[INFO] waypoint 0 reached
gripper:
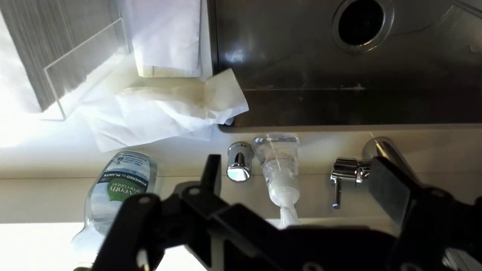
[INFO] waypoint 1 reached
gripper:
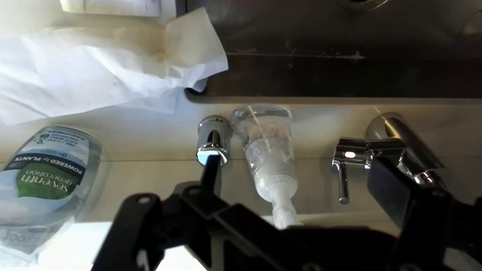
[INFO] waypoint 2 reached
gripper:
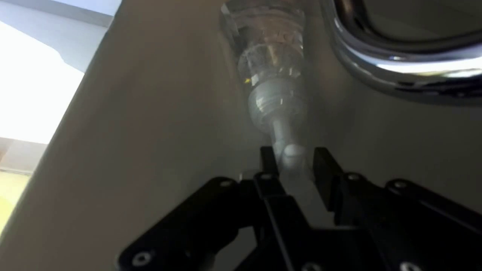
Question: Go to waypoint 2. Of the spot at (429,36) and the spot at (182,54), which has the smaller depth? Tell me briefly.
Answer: That would be the spot at (182,54).

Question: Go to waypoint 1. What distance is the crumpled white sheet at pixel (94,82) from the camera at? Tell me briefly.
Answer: Estimated at 27.3cm.

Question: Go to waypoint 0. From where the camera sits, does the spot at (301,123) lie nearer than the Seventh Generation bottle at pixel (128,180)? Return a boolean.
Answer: false

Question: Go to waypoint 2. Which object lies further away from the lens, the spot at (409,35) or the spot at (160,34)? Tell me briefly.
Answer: The spot at (409,35), it's more distant.

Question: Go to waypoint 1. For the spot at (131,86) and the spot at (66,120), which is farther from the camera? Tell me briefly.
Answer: The spot at (66,120), I'd say.

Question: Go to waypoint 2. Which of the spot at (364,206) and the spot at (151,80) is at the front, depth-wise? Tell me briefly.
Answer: The spot at (364,206), it seems.

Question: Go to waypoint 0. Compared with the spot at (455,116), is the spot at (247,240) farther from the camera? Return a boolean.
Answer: false

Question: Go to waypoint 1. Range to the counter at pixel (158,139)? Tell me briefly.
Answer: It's roughly 37.6cm from the lens.

